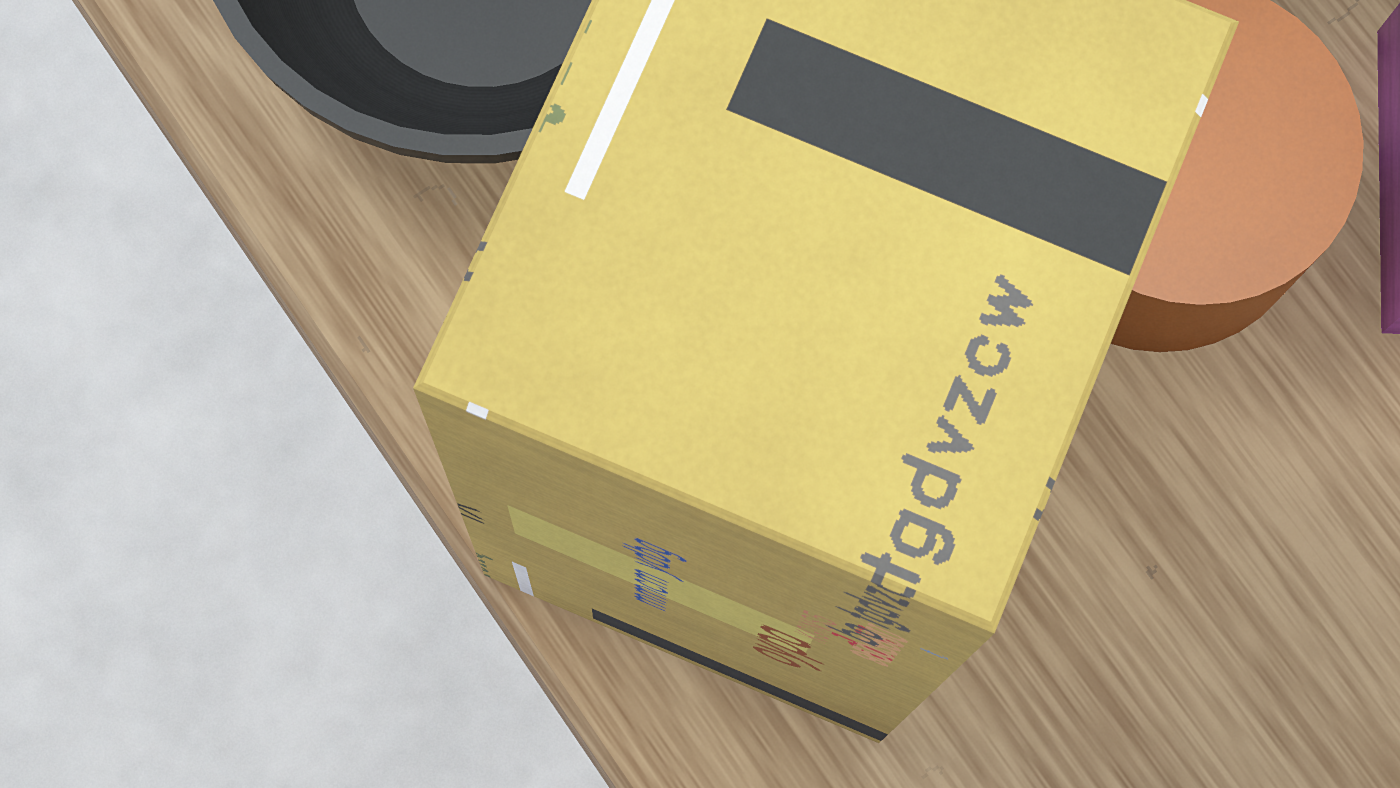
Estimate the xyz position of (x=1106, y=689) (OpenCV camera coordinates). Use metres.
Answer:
(0.059, 0.043, 0.380)

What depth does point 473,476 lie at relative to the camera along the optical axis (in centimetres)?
29.6

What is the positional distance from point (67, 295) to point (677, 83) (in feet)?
3.15

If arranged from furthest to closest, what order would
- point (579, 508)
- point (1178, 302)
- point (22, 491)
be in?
point (22, 491), point (1178, 302), point (579, 508)

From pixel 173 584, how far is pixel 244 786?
0.313ft

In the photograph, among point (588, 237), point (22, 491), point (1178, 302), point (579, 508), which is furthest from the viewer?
point (22, 491)

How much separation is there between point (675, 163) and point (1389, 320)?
163 mm

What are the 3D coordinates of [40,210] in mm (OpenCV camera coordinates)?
(-302, -84, 1191)

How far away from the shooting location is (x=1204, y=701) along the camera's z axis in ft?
1.25

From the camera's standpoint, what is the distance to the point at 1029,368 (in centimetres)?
26.0

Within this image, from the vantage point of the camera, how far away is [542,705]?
1.15 meters

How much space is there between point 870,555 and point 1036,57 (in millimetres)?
55

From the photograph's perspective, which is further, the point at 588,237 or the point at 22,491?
the point at 22,491

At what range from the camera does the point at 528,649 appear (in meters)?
0.38

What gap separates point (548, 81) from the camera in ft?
1.29

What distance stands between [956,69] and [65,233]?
0.98 meters

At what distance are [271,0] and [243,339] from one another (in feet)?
2.66

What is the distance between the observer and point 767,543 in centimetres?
25.9

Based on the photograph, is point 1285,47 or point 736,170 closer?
point 736,170

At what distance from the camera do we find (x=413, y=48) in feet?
1.29

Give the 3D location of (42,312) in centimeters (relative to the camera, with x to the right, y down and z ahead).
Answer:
(-29.9, -3.7, 118.1)

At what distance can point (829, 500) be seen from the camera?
0.26 m

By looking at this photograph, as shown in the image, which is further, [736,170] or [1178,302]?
[1178,302]
